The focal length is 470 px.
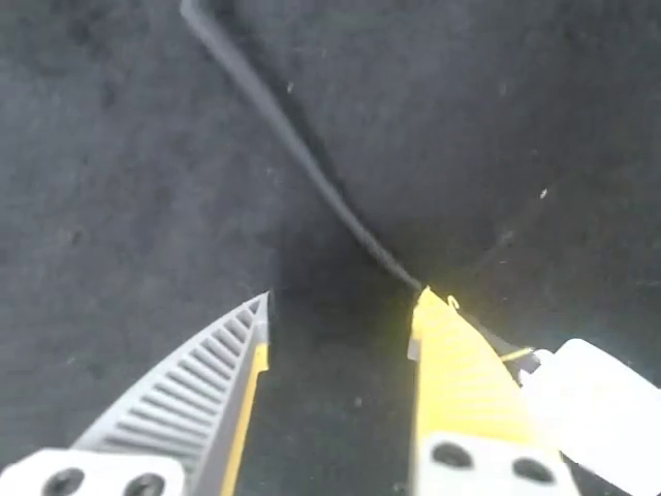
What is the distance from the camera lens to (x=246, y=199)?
0.381 ft

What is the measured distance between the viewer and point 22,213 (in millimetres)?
114

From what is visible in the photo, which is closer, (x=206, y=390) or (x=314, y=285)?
(x=206, y=390)

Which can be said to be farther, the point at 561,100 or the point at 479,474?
the point at 561,100

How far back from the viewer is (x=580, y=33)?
0.349 feet

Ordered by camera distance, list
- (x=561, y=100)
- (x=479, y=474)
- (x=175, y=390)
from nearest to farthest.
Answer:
(x=479, y=474) → (x=175, y=390) → (x=561, y=100)

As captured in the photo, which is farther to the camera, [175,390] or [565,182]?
[565,182]

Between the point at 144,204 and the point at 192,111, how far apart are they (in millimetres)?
26

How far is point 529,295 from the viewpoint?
13.2 centimetres

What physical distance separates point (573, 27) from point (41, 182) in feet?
0.418

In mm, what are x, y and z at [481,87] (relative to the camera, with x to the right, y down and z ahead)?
(38, -36, 109)

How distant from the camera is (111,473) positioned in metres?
0.068

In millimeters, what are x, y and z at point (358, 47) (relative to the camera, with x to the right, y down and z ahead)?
(9, -43, 104)

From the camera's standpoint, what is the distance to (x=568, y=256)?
0.128m

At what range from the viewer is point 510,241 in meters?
0.125

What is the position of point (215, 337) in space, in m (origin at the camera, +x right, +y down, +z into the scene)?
(-0.023, 0.022, 0.107)

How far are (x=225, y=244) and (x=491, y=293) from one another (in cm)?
7.4

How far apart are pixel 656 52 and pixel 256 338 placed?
0.377ft

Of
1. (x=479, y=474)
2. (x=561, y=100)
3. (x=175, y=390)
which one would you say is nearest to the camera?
(x=479, y=474)

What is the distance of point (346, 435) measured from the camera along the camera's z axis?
147mm

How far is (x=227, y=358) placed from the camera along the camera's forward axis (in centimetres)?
10.0

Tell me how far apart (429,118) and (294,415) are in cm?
9.4

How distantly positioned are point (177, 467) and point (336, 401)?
0.078 m
